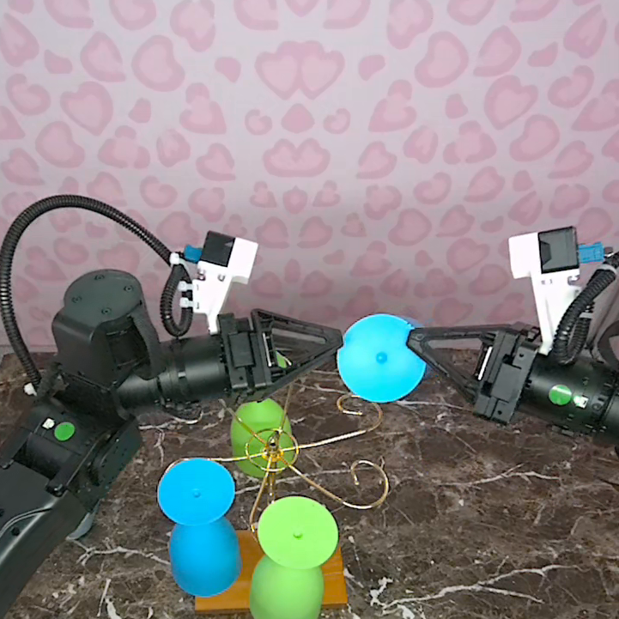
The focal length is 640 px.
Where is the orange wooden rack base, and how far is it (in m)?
(334, 579), 0.918 m
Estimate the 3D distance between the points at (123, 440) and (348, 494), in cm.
60.3
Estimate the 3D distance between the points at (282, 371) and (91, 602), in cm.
57.2
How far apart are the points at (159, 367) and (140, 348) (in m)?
0.04
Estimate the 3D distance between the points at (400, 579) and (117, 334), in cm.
64.1
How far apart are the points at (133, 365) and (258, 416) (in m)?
0.31
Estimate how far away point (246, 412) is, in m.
0.78
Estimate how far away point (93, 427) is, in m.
0.49
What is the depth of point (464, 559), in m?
0.95
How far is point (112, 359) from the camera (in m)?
0.47
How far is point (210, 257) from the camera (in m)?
0.55
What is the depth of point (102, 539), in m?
0.98
